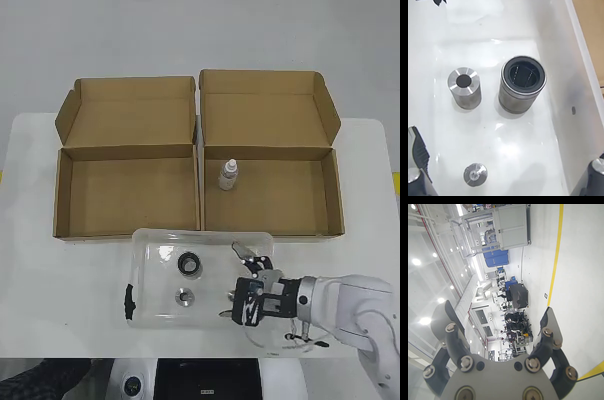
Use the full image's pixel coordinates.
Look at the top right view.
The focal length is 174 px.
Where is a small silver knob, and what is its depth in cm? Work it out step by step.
Location: (474, 174)
Edge pixels: (464, 180), (486, 169)
Span in pixels = √((486 − 464)² + (180 − 169)²) = 25 px
Real span ≈ 2.6 cm
Depth = focal length × real span ÷ span in pixels = 174 × 2.6 ÷ 25 = 18.1 cm
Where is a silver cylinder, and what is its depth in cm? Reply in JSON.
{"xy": [465, 87], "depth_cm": 20.2}
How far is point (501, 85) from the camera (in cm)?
20.1
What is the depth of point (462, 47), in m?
0.276
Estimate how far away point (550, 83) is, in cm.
26.5
